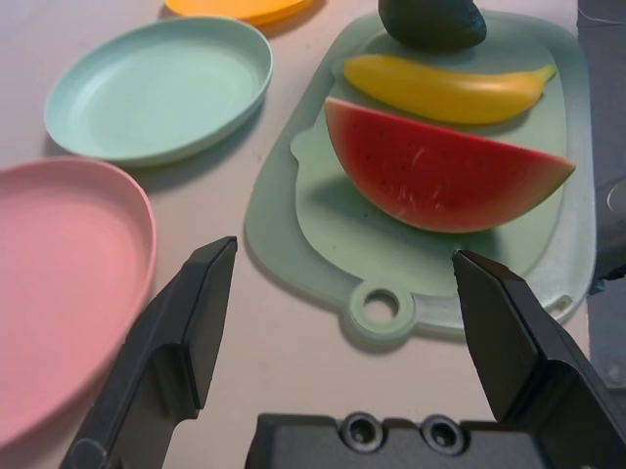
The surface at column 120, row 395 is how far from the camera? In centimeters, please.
6.8cm

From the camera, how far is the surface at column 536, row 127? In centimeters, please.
25.8cm

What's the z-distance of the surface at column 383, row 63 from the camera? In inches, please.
11.1in

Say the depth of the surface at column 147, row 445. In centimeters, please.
7.4cm

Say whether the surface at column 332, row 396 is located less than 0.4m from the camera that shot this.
yep

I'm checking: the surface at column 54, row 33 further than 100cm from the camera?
nope

